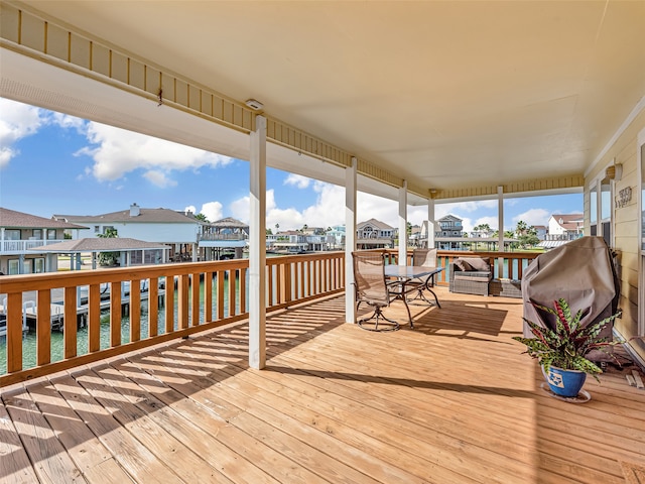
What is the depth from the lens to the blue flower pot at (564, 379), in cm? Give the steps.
Opposite edges: (541, 371), (586, 378)
Physical size across the line of sight ≈ 33.6 cm
Size in pixels = sqrt((586 - 541)^2 + (378 - 371)^2) = 46 px
Focal length ≈ 310 px
Distance from the camera = focal length * physical size / size in pixels = 310 * 33.6 / 46 = 226.4 cm
